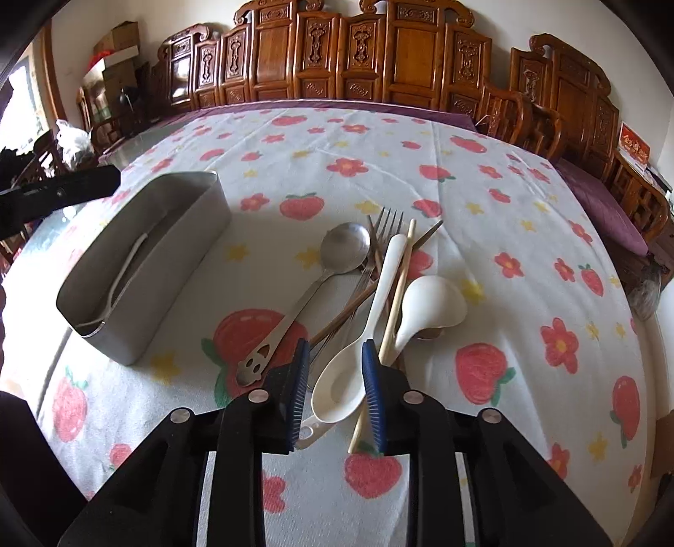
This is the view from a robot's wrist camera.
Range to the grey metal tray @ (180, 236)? Estimated at 194 mm.
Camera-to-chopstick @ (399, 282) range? 189 mm from the camera.
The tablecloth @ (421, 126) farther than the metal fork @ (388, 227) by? Estimated 205 mm.
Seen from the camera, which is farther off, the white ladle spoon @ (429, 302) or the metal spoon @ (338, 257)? The metal spoon is more distant.
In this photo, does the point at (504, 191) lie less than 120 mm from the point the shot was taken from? No.
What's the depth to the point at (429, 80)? 833 mm.
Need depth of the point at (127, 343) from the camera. Maybe 151 mm.
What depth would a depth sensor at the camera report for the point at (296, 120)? Roughly 477 mm.
